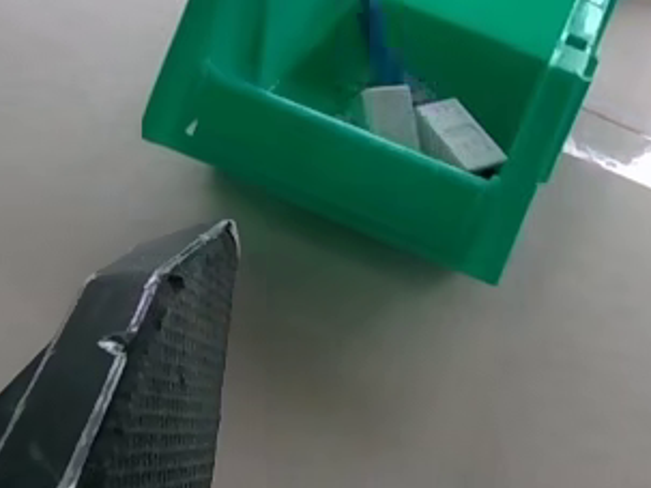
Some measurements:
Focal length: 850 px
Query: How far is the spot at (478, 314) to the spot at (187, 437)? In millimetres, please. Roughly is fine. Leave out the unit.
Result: 189
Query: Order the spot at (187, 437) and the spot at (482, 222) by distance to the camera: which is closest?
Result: spot at (187, 437)
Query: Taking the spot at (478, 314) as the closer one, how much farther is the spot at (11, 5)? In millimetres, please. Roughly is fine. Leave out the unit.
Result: 85
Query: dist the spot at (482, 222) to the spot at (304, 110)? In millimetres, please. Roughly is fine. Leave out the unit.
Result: 60
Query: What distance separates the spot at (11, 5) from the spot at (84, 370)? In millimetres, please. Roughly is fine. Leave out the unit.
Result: 318
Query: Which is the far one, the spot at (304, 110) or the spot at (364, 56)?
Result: spot at (364, 56)
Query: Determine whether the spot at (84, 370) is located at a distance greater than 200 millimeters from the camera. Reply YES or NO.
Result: NO.
